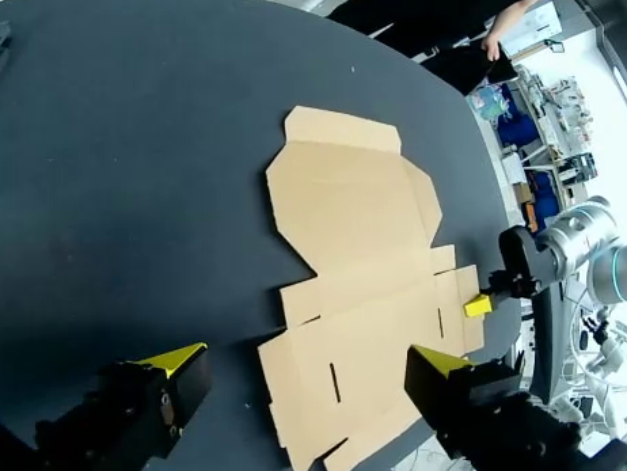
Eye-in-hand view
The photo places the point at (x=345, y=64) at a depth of 37 cm.
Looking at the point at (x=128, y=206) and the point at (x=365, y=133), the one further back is the point at (x=365, y=133).
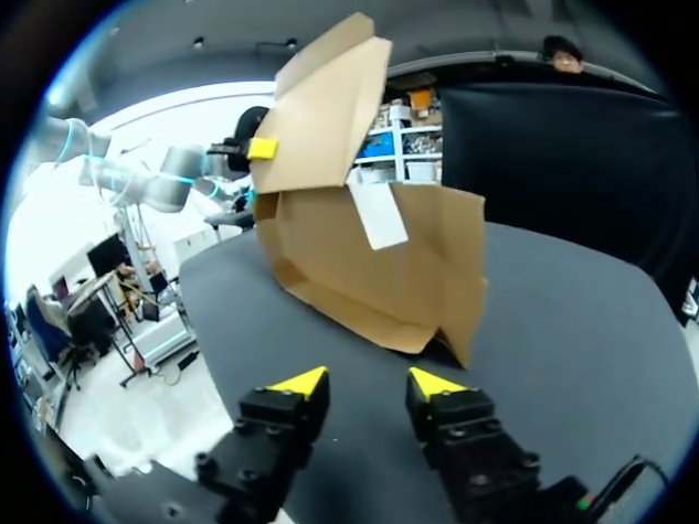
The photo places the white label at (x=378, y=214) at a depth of 16 cm.
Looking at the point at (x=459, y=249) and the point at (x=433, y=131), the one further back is the point at (x=433, y=131).
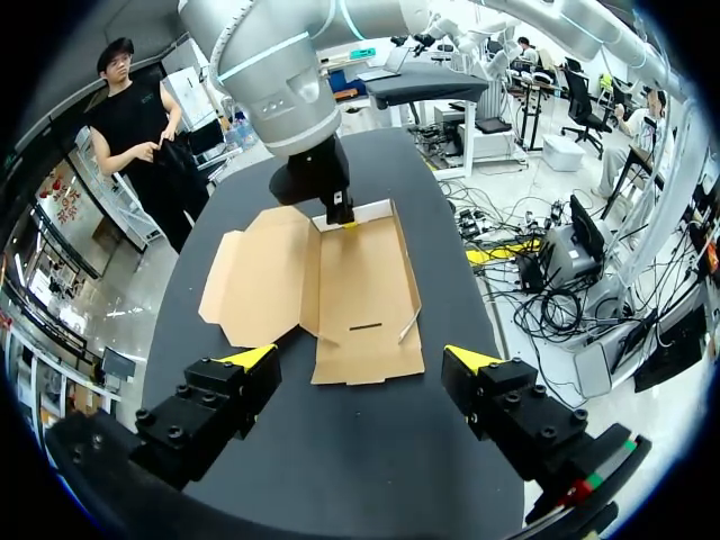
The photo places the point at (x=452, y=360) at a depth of 10 cm.
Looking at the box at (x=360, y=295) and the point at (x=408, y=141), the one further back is the point at (x=408, y=141).
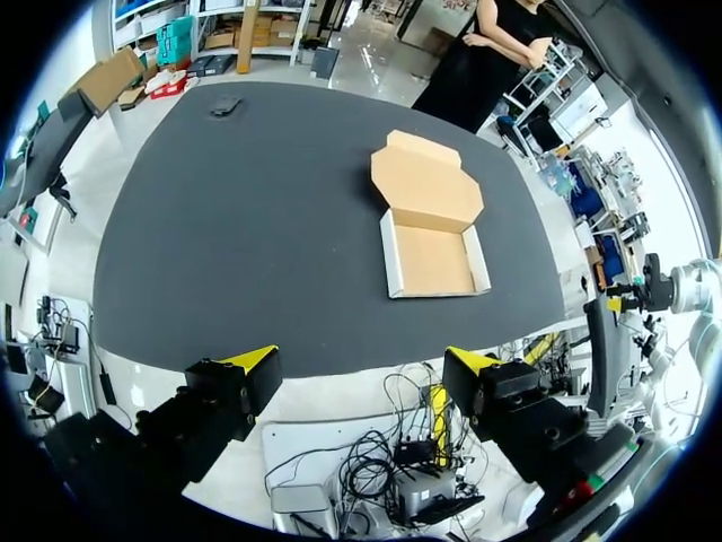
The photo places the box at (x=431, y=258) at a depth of 43 cm.
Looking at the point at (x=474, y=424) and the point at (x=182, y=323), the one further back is the point at (x=182, y=323).
